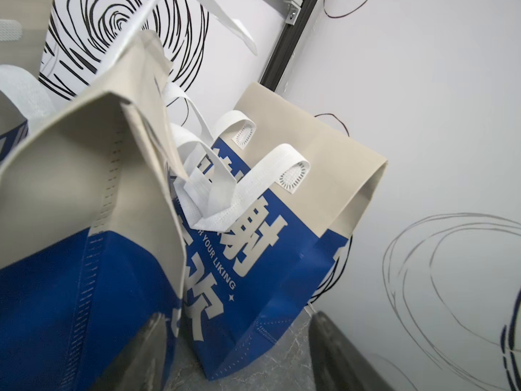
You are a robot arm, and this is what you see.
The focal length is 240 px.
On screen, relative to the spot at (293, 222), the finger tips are lower.
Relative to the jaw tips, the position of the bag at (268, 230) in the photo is higher.
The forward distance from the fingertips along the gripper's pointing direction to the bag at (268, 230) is 11.6 centimeters.
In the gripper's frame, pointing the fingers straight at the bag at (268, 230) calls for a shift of 3.0 centimeters right and 4.5 centimeters down.
